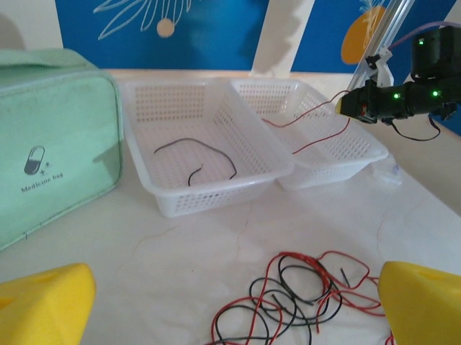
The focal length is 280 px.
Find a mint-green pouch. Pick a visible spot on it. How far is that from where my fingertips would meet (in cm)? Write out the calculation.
Where the fingertips would meet: at (235, 277), depth ≈ 9.4 cm
Mint-green pouch: at (61, 134), depth ≈ 36.1 cm
Ahead = object depth - fingertip depth = 36.1 - 9.4 = 26.7 cm
Right of the fingertips ≈ -21.9 cm
Down from the fingertips ≈ -8.3 cm
Distance = √(ahead² + right² + down²) = √(26.7² + (-21.9)² + (-8.3)²) = 35.5 cm
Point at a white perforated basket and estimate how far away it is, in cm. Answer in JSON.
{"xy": [170, 111], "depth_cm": 67.2}
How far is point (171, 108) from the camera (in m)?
0.670
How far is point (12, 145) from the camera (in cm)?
31.7
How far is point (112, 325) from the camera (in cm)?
34.6
